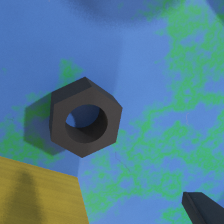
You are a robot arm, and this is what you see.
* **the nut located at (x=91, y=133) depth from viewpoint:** 16.2 cm
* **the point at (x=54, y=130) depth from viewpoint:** 14.4 cm
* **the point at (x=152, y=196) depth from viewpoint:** 21.2 cm
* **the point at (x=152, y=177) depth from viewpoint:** 20.4 cm
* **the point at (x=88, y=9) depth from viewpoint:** 14.3 cm
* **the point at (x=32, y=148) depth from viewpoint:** 16.7 cm
